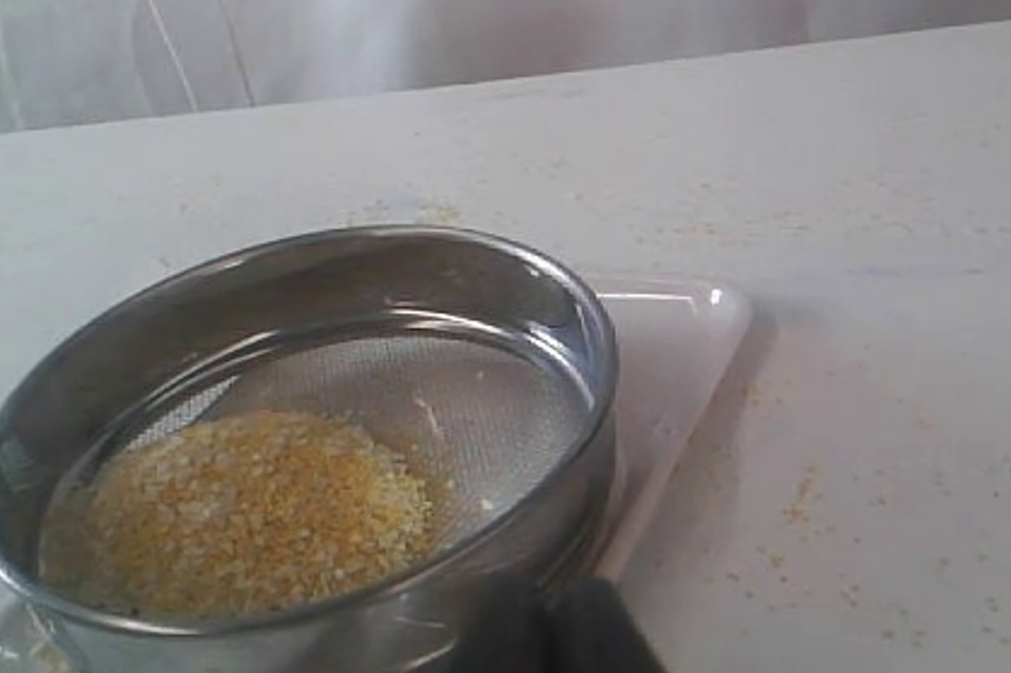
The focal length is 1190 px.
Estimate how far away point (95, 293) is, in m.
0.594
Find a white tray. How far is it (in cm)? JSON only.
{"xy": [679, 324], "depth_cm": 46.6}
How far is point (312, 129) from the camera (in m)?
0.725
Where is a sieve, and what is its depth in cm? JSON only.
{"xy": [459, 343], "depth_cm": 46.9}
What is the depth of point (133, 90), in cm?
88.4
